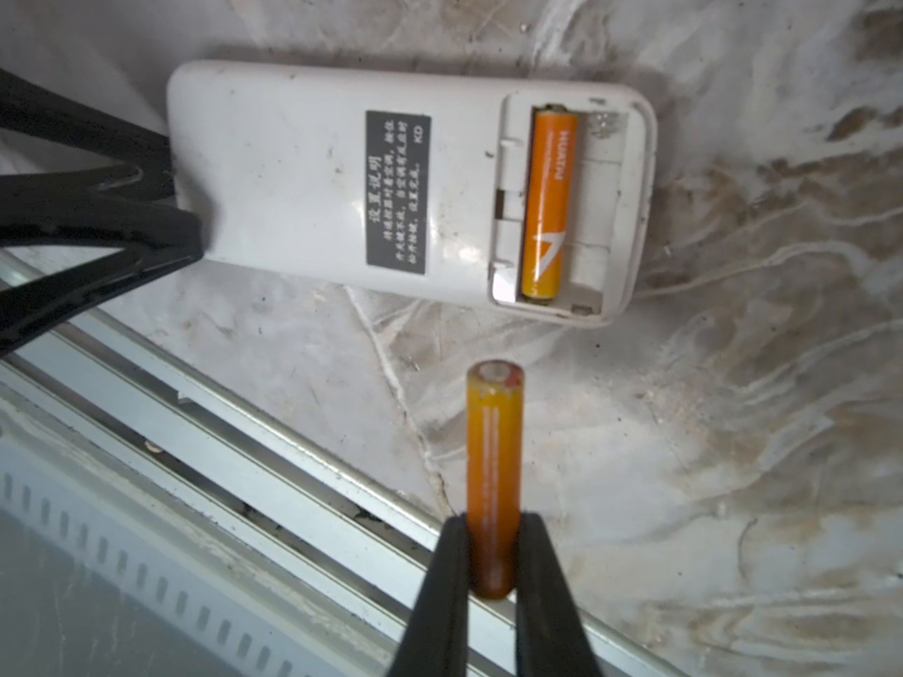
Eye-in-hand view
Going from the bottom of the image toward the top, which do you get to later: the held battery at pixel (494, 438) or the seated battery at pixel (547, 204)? the seated battery
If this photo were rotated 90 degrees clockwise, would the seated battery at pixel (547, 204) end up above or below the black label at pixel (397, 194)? below
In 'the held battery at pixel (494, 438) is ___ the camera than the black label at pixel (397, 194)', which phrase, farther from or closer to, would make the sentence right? closer to
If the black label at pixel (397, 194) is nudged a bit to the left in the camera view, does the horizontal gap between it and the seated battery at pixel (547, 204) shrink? no
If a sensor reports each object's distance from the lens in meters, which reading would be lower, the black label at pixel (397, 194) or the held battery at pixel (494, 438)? the held battery
